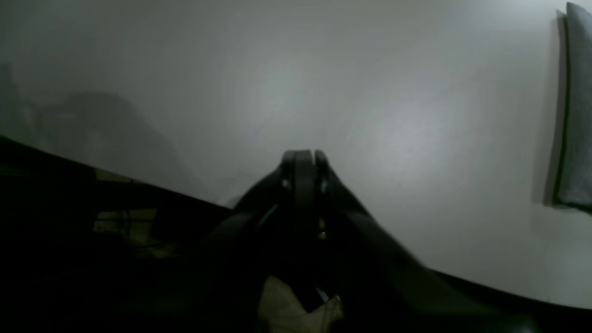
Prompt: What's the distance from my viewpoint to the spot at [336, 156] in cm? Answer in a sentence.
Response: Along the camera's viewing axis, the spot at [336, 156] is 20.8 centimeters out.

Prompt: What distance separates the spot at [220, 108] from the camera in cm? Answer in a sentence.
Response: Along the camera's viewing axis, the spot at [220, 108] is 20.6 centimeters out.

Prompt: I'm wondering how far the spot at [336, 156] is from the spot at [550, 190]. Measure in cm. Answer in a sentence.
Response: The spot at [550, 190] and the spot at [336, 156] are 17.0 centimeters apart.

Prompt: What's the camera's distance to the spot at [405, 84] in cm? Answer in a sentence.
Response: The estimated depth of the spot at [405, 84] from the camera is 21.2 centimeters.

